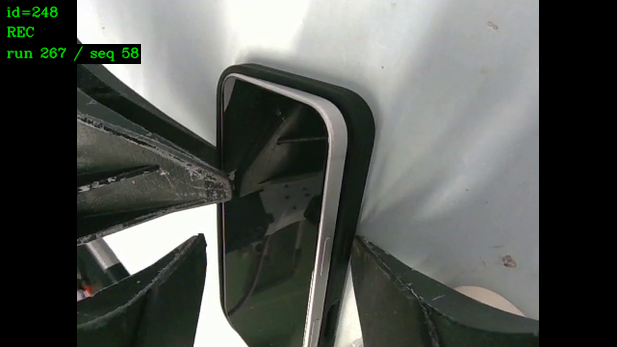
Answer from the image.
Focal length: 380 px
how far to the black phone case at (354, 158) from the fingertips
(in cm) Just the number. 4.5
